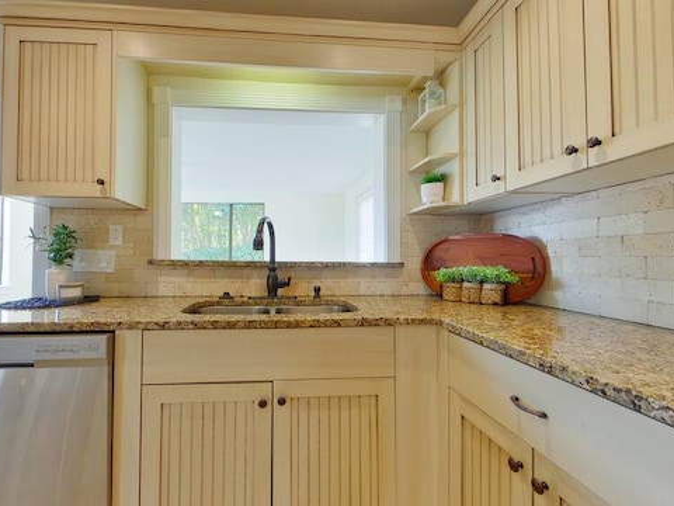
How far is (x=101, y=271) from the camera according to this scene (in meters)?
1.73

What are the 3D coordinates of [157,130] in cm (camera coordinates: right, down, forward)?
(-93, -63, 181)

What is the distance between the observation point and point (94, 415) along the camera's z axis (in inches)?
44.0

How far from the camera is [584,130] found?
3.68 ft

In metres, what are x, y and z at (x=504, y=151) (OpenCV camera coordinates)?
(0.62, -0.38, 1.47)

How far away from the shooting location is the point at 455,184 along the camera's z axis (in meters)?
1.78

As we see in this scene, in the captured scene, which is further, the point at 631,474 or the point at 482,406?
the point at 482,406

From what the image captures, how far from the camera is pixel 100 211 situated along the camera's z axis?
1.74 meters

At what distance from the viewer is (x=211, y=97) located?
6.09 ft

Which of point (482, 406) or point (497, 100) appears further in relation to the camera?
point (497, 100)

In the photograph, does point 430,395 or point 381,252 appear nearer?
point 430,395

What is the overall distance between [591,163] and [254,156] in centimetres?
396

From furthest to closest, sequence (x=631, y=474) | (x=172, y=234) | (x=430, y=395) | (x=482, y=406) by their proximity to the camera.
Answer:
(x=172, y=234) > (x=430, y=395) > (x=482, y=406) > (x=631, y=474)

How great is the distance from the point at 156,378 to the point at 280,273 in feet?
2.82

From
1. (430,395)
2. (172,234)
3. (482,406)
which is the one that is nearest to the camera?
(482,406)

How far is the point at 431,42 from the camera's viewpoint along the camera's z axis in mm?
1741

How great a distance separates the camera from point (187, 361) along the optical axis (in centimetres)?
119

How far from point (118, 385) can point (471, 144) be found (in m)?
1.68

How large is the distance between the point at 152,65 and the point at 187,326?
1.32 metres

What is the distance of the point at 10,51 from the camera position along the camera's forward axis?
1371 mm

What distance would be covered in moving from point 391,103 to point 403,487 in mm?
1762

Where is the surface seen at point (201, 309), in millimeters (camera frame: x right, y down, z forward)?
(-641, 266, 1671)

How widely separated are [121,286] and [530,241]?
6.40 ft
